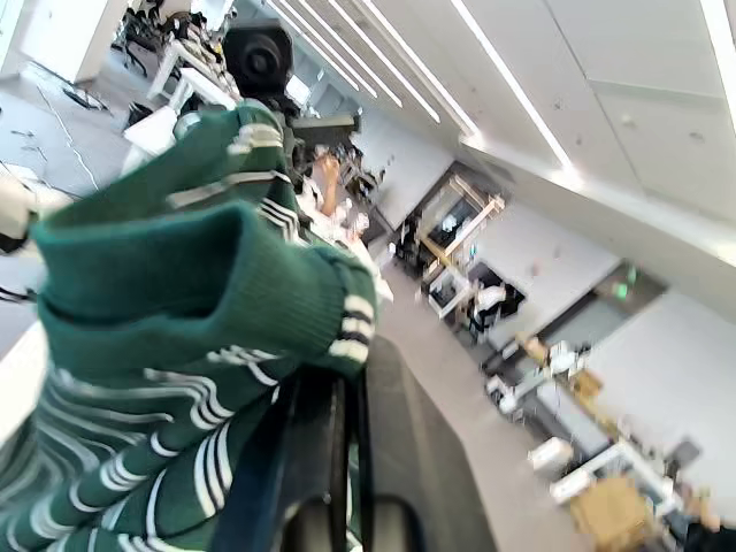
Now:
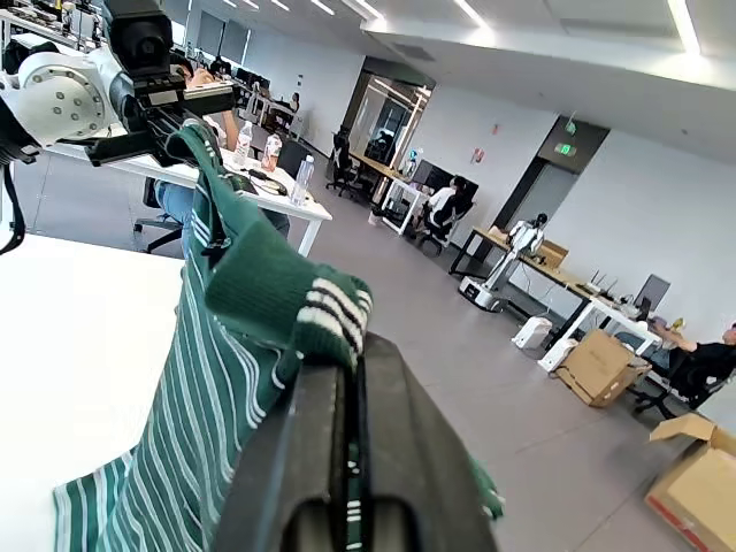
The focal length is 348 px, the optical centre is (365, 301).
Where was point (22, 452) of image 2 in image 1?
hidden
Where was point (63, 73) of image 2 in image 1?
moved
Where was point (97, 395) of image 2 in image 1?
hidden
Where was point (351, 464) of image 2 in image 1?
on the gripper
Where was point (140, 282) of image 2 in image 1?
hidden
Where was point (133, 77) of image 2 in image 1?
moved
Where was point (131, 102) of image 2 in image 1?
moved
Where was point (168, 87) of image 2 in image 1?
moved
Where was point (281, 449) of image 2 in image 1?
on the gripper
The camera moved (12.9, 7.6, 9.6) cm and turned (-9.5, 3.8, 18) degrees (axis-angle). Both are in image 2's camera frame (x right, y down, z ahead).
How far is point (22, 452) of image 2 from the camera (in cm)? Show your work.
Same point in image 1: hidden, so can't triangulate
Estimated depth ≈ 34.2 cm
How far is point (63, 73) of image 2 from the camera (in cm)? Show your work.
Same point in image 1: it moved, so can't triangulate
Estimated depth ≈ 28.6 cm
